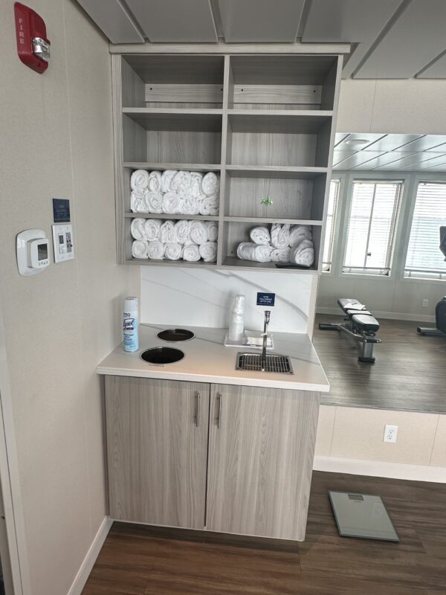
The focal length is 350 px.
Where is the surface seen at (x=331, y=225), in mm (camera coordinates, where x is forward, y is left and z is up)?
(5551, -1706, 1123)

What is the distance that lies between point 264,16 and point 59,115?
32.6 inches

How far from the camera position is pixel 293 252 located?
186 centimetres

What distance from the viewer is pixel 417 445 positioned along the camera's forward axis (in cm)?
227

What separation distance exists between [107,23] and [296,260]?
4.23 ft

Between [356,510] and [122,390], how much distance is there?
59.4 inches

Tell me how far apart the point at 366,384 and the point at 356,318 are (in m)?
1.30

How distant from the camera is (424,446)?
2266 millimetres

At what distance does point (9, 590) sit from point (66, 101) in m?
1.60

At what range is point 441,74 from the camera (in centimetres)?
182

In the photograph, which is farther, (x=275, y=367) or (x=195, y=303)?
(x=195, y=303)

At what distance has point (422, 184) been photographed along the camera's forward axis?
5270 millimetres

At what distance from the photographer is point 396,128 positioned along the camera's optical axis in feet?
6.63

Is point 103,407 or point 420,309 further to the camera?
point 420,309

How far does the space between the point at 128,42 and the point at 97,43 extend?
0.48 feet

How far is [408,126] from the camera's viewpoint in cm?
201

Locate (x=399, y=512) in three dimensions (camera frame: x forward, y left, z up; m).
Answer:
(2.04, -1.02, -1.24)

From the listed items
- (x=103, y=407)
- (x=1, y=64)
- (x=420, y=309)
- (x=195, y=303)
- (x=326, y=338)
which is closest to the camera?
(x=1, y=64)

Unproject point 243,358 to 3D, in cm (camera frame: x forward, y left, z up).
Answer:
(177, -10, -30)

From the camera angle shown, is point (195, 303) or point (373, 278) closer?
point (195, 303)

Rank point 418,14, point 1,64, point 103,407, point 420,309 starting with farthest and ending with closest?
point 420,309 → point 103,407 → point 418,14 → point 1,64

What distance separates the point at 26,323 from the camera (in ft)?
3.54

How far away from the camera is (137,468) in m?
1.72
